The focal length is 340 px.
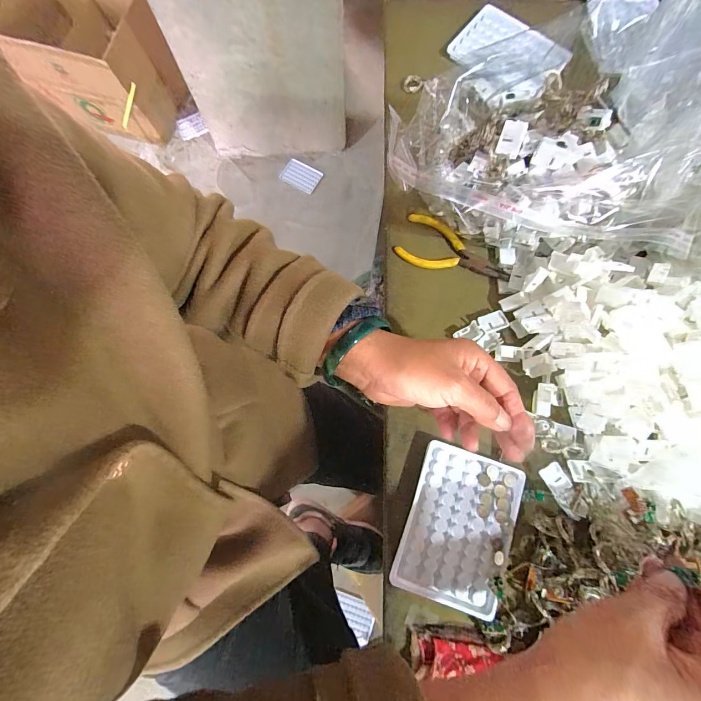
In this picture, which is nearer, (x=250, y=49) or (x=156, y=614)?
(x=156, y=614)

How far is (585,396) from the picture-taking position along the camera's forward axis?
320 mm

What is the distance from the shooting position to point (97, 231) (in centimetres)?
16.2

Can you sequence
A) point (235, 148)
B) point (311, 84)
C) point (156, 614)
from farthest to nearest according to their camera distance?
point (235, 148) > point (311, 84) > point (156, 614)

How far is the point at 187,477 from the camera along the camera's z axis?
8.69 inches

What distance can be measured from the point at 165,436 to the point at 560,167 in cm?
38.1

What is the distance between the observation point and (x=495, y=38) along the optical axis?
1.405ft

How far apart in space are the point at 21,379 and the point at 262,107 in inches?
44.76

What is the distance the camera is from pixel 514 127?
0.962ft

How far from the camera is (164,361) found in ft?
0.671

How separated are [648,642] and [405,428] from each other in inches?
8.17

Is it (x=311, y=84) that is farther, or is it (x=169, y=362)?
(x=311, y=84)

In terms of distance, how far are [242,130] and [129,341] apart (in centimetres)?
109.6

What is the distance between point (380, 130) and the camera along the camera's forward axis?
1212mm

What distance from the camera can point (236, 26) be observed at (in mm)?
800

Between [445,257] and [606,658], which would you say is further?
[445,257]

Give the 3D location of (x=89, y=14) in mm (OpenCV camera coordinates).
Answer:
(-753, -971, 993)

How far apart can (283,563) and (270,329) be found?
29.5 cm

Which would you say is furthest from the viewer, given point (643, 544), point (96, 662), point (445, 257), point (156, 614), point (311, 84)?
point (311, 84)

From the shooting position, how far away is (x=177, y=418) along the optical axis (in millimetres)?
220

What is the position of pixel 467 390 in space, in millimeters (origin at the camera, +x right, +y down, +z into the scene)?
(83, 29, 245)

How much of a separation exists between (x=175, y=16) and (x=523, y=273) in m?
0.955

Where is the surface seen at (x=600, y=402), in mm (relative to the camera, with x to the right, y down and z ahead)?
(228, 47, 314)
